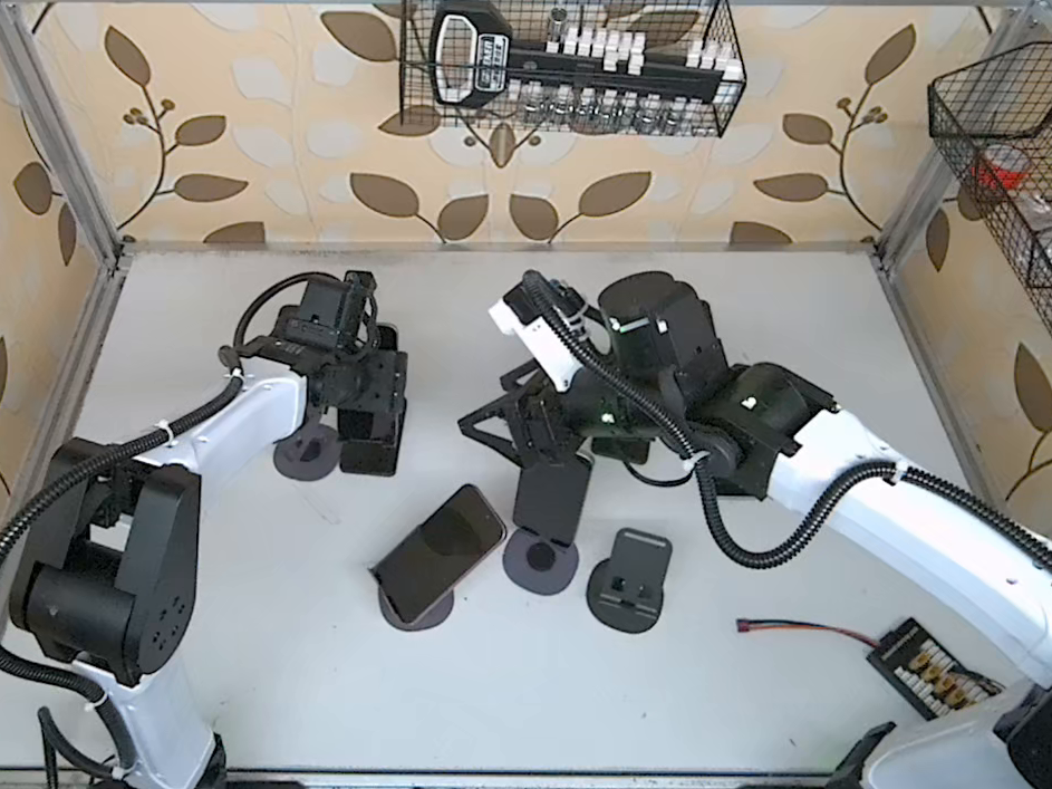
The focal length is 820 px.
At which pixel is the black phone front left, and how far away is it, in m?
(417, 571), 0.852 m
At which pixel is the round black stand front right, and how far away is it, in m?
(626, 588), 0.843 m
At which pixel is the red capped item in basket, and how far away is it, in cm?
(1005, 166), 89.4 cm
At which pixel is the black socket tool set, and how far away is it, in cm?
(607, 74), 83.9 cm
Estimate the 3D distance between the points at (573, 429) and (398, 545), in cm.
28.3
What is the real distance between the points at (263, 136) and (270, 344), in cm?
50.9
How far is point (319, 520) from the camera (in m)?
0.96
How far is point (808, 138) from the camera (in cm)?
112.6
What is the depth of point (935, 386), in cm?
113.3
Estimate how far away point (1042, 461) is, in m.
0.96
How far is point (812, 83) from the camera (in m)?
1.05
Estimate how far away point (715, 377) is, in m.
0.59
